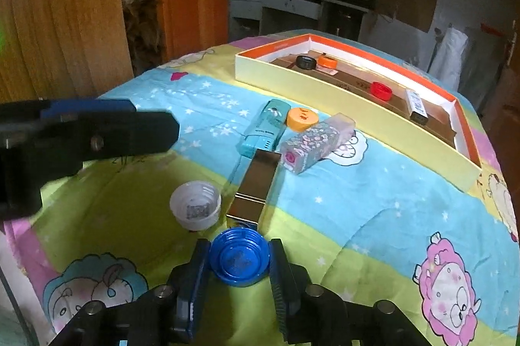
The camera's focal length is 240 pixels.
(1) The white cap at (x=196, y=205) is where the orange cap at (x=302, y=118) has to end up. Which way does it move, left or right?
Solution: left
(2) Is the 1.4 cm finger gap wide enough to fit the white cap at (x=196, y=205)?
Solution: no
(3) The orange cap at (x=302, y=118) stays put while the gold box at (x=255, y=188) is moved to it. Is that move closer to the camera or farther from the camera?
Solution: farther
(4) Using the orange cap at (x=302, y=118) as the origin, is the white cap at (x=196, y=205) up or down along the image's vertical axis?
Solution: down
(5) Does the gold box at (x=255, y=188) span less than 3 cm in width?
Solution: yes
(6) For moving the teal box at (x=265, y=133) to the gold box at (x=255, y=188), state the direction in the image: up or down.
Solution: down
